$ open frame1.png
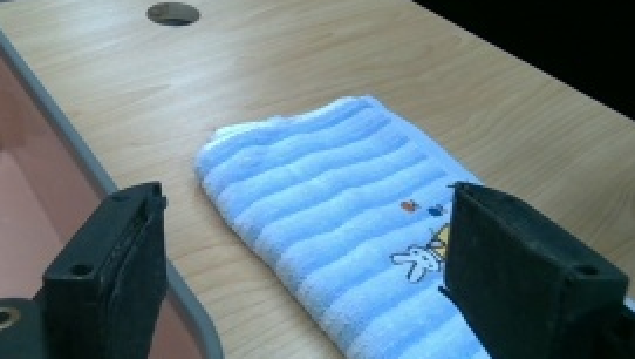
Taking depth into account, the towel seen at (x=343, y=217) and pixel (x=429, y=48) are 268 millimetres apart.
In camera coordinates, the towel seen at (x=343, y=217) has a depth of 288 millimetres.
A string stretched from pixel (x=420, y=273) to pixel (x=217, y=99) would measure 198 millimetres.
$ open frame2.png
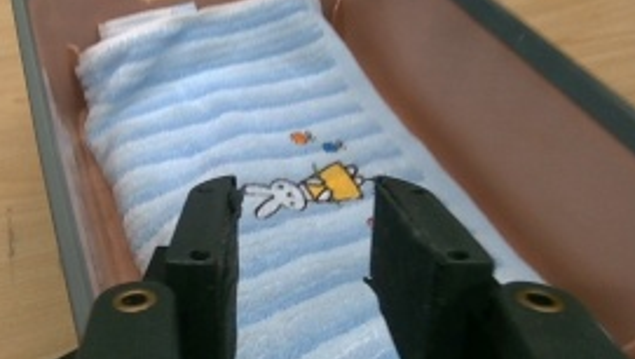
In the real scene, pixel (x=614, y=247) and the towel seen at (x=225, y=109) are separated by 179 millimetres, point to point.
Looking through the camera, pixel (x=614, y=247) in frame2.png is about 204 millimetres away.
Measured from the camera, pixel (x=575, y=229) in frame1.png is 343 millimetres away.
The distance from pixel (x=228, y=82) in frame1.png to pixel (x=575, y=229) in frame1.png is 261 millimetres.
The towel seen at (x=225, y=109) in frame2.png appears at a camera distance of 262 millimetres.
